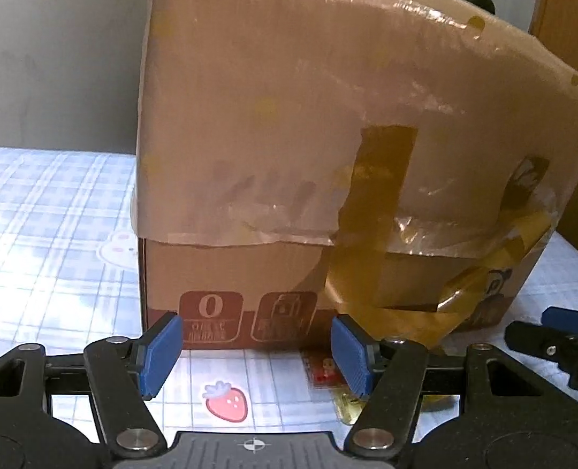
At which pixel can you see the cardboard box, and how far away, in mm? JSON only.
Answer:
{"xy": [317, 164], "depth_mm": 195}

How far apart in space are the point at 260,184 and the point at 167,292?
0.286 ft

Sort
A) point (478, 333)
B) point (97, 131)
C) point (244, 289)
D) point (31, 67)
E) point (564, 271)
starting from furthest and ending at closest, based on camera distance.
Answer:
point (97, 131) → point (31, 67) → point (564, 271) → point (478, 333) → point (244, 289)

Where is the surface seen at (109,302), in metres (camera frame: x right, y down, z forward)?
(-0.130, 0.051, 0.268)

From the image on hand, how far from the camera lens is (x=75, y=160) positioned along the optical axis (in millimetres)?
433

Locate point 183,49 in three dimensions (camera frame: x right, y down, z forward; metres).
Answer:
(-0.042, -0.076, 0.146)

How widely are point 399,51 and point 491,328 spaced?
10.37 inches

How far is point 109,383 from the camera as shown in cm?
7.4

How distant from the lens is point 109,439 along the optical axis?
0.057m

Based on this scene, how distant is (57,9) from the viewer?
860 mm

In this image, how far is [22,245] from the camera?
290mm

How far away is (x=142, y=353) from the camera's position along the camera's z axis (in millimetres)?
93

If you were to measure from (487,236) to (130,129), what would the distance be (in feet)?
4.617

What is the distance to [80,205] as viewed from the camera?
0.358 m

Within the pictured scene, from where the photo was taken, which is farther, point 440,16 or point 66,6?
point 66,6

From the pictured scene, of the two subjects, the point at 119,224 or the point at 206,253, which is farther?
the point at 119,224

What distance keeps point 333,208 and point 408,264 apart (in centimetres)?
6.8

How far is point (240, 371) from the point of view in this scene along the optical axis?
0.823 ft
